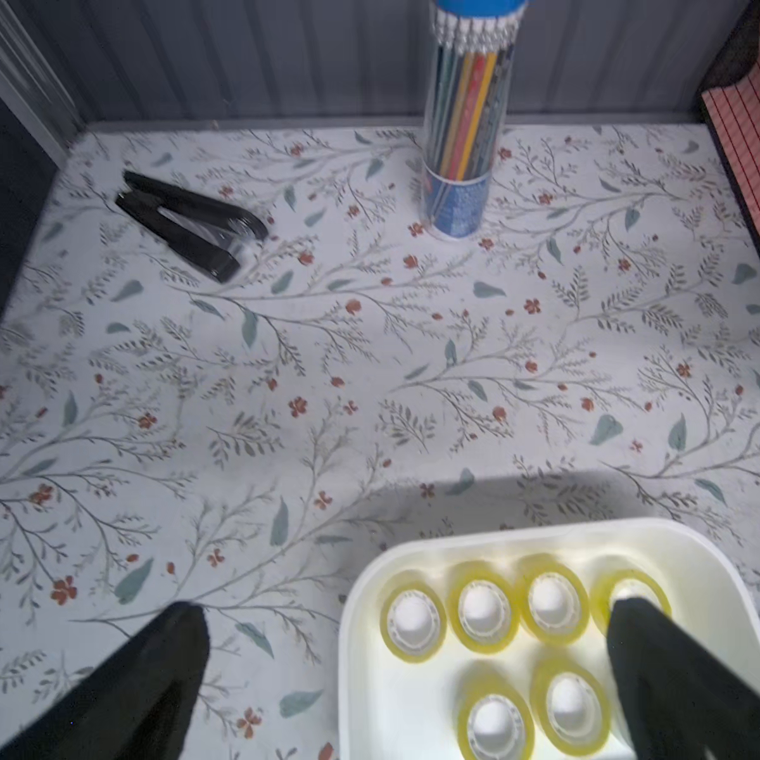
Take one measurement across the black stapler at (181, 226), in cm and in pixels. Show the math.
Real size ≈ 5.6 cm
Edges: (169, 246), (201, 196)
Size in the image = √((201 - 169)² + (246 - 196)²) = 59 px
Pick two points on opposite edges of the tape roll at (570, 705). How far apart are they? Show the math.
Real size ≈ 4.6 cm
Edges: (539, 721), (602, 688)
Size in the image = √((602 - 539)² + (721 - 688)²) = 71 px
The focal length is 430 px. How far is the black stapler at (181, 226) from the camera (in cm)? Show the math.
Distance from the camera = focal length × real size / size in the image = 430 × 5.6 / 59 = 40.8 cm
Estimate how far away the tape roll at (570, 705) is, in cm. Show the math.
Distance from the camera = focal length × real size / size in the image = 430 × 4.6 / 71 = 27.9 cm
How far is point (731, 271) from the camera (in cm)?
42.6
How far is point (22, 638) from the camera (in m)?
0.302
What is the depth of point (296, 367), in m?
0.386
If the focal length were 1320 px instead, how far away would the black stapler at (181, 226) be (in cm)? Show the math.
Distance from the camera = focal length × real size / size in the image = 1320 × 5.6 / 59 = 125.3 cm
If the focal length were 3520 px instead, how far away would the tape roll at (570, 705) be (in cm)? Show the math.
Distance from the camera = focal length × real size / size in the image = 3520 × 4.6 / 71 = 228.1 cm
